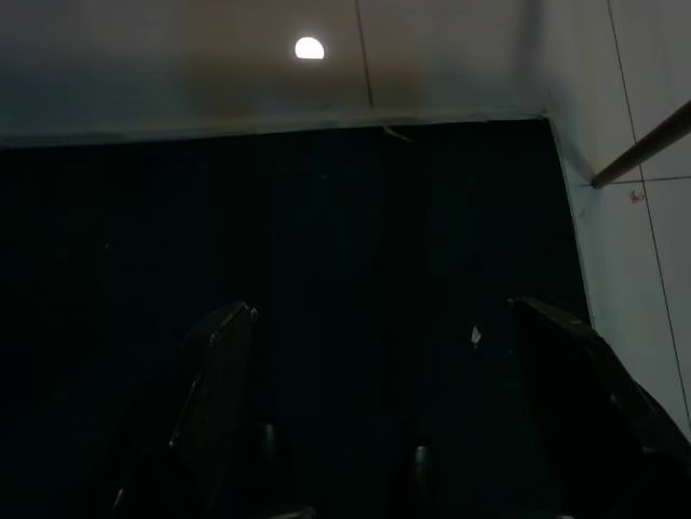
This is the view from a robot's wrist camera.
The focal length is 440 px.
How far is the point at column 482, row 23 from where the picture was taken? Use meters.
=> 0.846m.
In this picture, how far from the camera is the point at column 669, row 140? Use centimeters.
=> 70.1cm.
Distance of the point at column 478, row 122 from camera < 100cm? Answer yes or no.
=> Yes.
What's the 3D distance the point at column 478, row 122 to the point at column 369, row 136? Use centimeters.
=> 21.6cm.
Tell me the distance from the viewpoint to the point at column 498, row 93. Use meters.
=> 0.841m.
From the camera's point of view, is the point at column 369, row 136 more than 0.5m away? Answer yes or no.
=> Yes.
